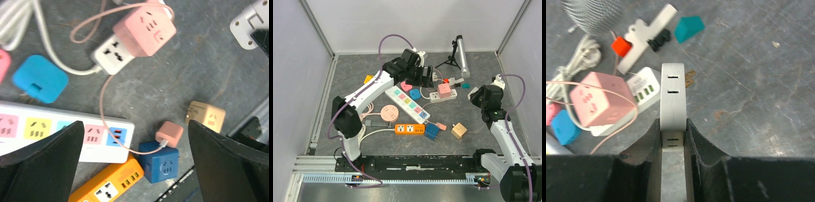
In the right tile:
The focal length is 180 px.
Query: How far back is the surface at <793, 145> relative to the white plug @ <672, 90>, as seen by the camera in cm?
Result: 11.5
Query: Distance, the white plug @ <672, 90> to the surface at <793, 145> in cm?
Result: 20.1
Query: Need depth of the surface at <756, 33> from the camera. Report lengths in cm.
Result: 26.4
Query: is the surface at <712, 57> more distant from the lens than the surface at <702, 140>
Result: Yes
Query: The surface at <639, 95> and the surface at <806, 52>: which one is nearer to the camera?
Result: surface at <806, 52>
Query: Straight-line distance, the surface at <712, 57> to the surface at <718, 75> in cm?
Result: 3.1
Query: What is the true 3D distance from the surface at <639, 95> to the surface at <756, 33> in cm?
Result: 19.9
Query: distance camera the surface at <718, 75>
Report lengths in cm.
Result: 28.0
